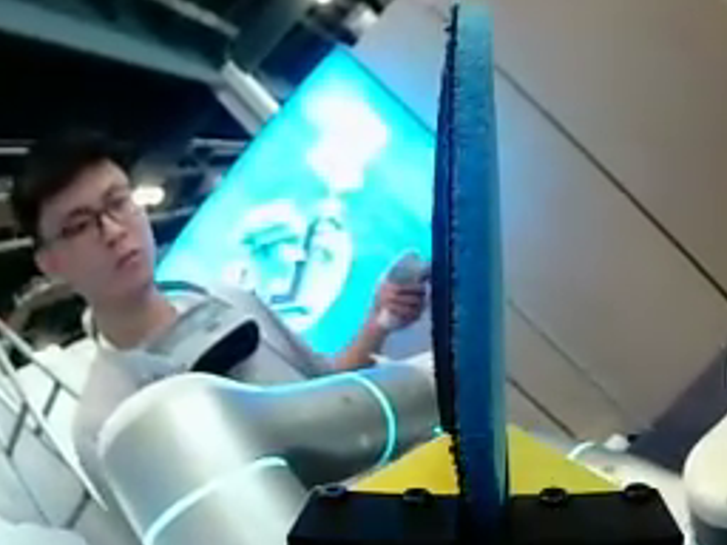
camera to pixel (x=714, y=302) distance pls
Report lengths in feet. Round it. -> The camera sees pixel (x=714, y=302) at a depth of 6 feet.
camera to pixel (x=171, y=120) distance pls
Report lengths in feet. Round it. -> The camera sees pixel (x=171, y=120) at a depth of 25 feet.
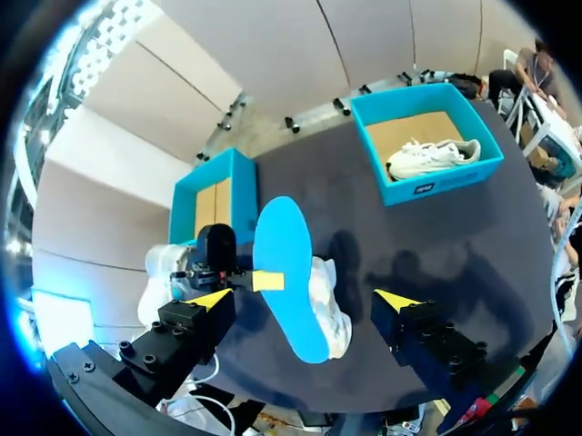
camera to pixel (x=333, y=84) distance pls
Report lengths in feet. Round it. -> The camera sees pixel (x=333, y=84) at a depth of 4 feet.
